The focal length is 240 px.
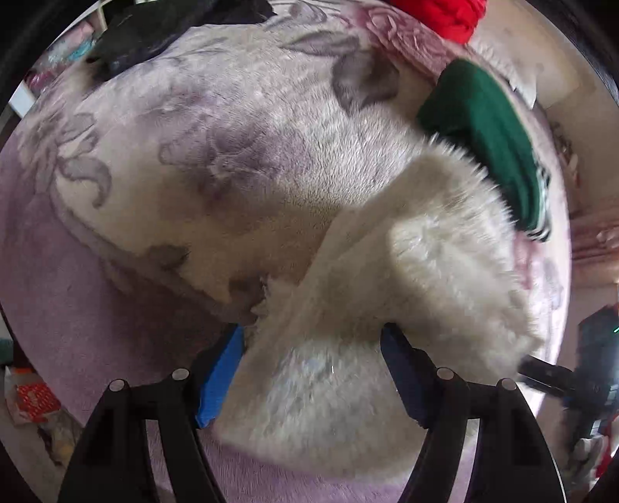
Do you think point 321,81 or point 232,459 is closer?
point 232,459

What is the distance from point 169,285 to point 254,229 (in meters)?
0.090

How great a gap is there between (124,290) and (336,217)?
209 millimetres

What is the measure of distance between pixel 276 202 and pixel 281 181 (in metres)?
0.022

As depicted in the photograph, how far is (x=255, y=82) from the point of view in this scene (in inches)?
9.38

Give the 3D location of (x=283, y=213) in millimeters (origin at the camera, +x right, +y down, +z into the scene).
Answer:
(-23, -34, 210)

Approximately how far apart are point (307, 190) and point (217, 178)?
86 millimetres

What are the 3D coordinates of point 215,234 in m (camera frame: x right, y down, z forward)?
(-0.080, -0.015, 0.192)

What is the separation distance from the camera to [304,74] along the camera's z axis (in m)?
0.262

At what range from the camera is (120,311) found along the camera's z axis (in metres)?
0.157

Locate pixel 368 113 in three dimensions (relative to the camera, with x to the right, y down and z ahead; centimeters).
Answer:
(7.8, -18.5, 27.1)

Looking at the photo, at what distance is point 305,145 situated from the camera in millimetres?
230

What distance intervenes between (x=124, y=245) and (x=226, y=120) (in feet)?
0.534

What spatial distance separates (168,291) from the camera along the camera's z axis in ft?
0.570

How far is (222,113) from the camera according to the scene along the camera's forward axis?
21.7 centimetres

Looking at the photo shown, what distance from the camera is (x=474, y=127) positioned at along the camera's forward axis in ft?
0.755

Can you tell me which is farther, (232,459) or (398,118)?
(398,118)

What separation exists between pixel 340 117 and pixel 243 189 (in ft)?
0.506

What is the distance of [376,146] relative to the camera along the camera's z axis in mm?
254

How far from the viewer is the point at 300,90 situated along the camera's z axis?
25.2cm

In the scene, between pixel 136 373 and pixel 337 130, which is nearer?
pixel 136 373
